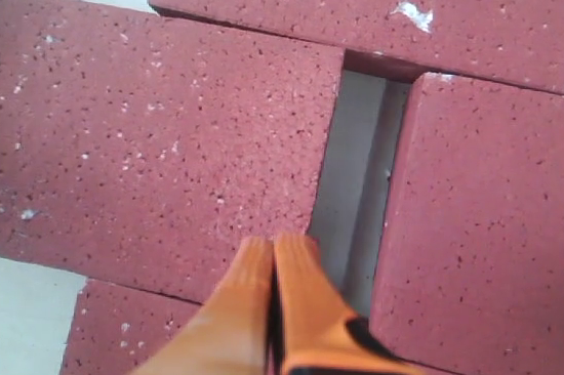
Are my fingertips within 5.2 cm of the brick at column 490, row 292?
No
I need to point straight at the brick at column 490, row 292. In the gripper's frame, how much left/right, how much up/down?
8.7 cm right, 5.7 cm down
